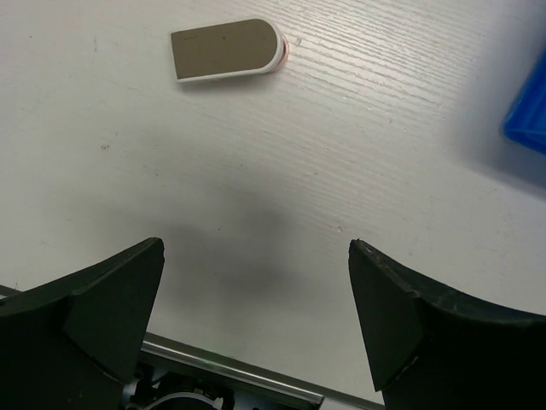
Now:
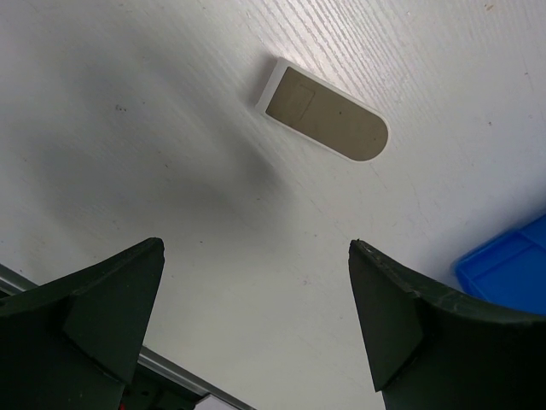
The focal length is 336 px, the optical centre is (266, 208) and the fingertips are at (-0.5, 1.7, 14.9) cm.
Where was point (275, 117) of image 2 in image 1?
[184, 76]
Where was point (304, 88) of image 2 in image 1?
[188, 39]
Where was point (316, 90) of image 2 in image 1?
[197, 35]
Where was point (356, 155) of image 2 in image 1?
[260, 62]
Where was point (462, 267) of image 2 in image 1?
[512, 125]
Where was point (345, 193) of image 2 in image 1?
[316, 118]
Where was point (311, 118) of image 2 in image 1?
[207, 57]
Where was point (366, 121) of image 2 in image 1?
[247, 29]
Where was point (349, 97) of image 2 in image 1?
[223, 22]
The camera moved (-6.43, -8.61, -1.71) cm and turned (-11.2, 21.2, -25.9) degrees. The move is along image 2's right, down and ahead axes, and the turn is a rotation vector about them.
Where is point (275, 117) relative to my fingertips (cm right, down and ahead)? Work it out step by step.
Same point in image 1: (184, 76)
Lens distortion: small
Without the rotation = (184, 76) rotated by (11.2, -21.2, 25.9) degrees = (125, -96)
Shift in y = -96 - 117 = -213 px
Pixels from centre = -96 - 208 = -304 px
Depth = (focal length · move down - pixels from centre · move ahead) / shift = (336 · (-8.61) - (-304) · (-1.71)) / (-213) = (-2892.96 - 519.84) / (-213) = -3412.8 / (-213) = 16.0 cm
Right of the camera = (x - centre x) · depth / focal length = (275 - 266) · 16.0 / 336 = 0.4 cm
Down from the camera = (y - centre y) · depth / focal length = (117 - 208) · 16.0 / 336 = -4.3 cm
From the fingertips = (right, down, depth) - fingertips = (0.4, -4.3, 16.0) - (-0.5, 1.7, 14.9) = (0.9, -6.0, 1.1) cm
Between the fingers? no
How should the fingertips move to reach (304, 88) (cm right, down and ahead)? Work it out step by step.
Same point in image 1: (188, 39)
Lens distortion: small
Without the rotation = (188, 39) rotated by (11.2, -21.2, 25.9) degrees = (150, -139)
Shift in y = -139 - 88 = -227 px
Pixels from centre = -139 - 208 = -347 px
Depth = (focal length · move down - pixels from centre · move ahead) / shift = (336 · (-8.61) - (-347) · (-1.71)) / (-227) = (-2892.96 - 593.37) / (-227) = -3486.33 / (-227) = 15.4 cm
Right of the camera = (x - centre x) · depth / focal length = (304 - 266) · 15.4 / 336 = 1.7 cm
Down from the camera = (y - centre y) · depth / focal length = (88 - 208) · 15.4 / 336 = -5.5 cm
From the fingertips = (right, down, depth) - fingertips = (1.7, -5.5, 15.4) - (-0.5, 1.7, 14.9) = (2.2, -7.2, 0.5) cm
Between the fingers? no
